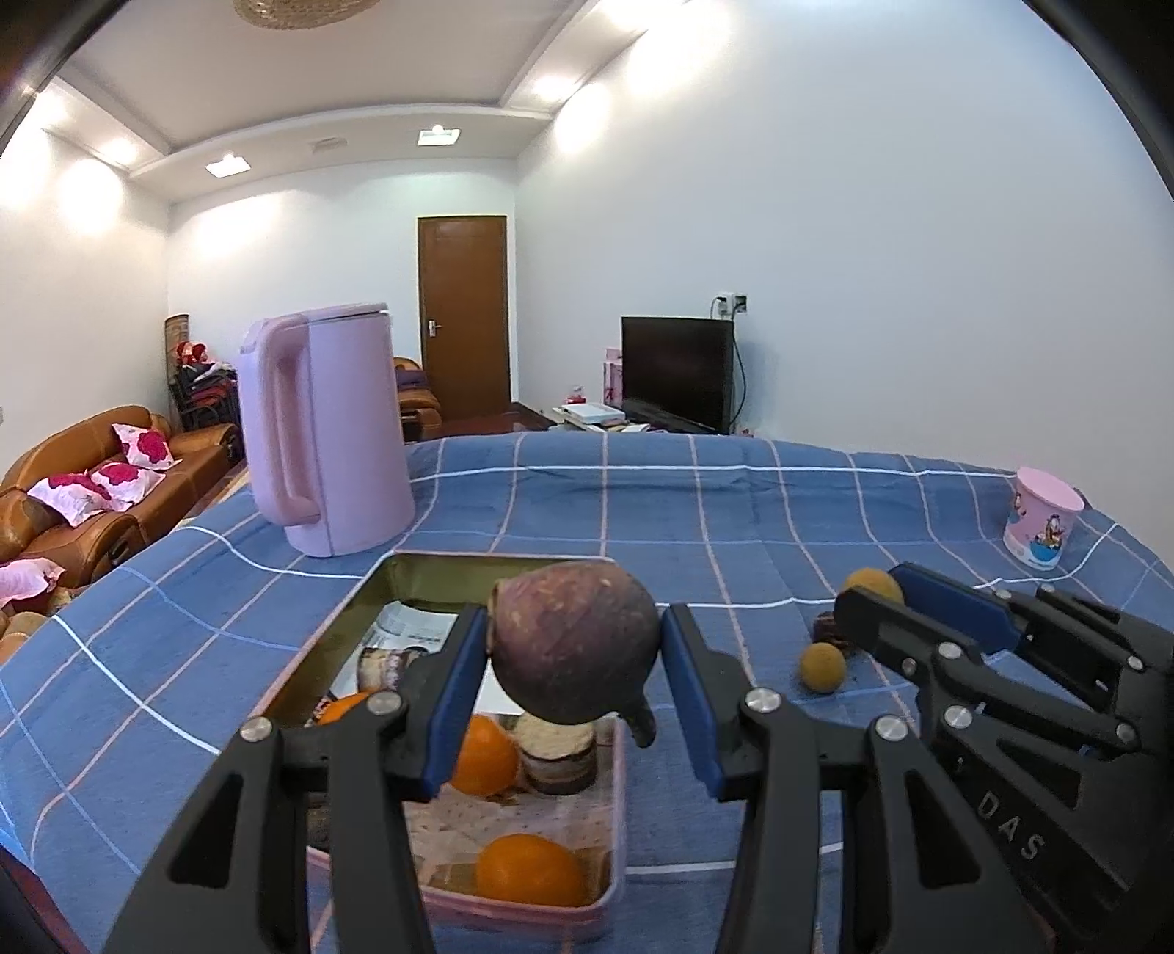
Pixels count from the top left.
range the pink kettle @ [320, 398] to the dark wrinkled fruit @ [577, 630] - 30.8cm
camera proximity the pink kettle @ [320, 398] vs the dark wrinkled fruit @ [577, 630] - the dark wrinkled fruit
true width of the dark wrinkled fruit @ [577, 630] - 4.3cm
